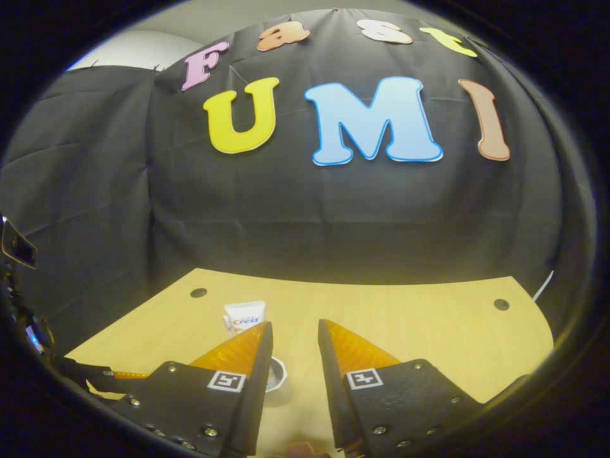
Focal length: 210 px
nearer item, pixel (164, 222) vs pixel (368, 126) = pixel (368, 126)
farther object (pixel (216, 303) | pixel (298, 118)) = pixel (298, 118)
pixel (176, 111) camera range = 61.4 centimetres
